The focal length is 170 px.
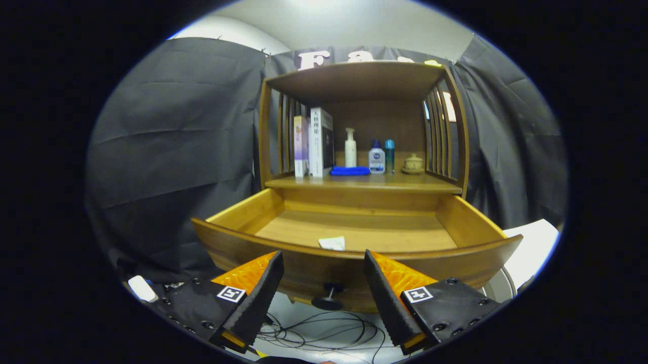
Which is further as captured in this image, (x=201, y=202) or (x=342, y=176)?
(x=201, y=202)

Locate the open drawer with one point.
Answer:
[354,230]

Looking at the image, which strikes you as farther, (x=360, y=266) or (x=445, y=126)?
(x=445, y=126)

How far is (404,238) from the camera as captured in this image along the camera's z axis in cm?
32.3

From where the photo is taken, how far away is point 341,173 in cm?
56.0

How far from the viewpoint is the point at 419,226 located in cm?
36.8

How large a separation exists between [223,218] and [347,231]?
0.906 ft

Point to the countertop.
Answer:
(354, 181)

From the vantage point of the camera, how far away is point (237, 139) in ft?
2.865

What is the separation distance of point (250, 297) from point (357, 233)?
0.327 meters

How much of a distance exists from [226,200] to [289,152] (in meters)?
0.569

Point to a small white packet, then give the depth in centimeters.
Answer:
(332, 243), 32.0 centimeters

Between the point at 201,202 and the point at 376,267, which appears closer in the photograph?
the point at 376,267

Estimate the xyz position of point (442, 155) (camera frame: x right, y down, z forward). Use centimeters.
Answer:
(36.3, -12.1, 42.7)

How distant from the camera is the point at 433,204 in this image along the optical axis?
0.411 metres

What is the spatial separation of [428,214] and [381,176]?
20.5 centimetres

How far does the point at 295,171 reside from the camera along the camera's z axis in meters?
0.556

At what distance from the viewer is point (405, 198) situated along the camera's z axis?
429 millimetres

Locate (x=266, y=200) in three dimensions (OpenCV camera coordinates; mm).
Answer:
(-167, 36, 423)

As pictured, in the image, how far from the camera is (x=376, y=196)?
1.473 feet
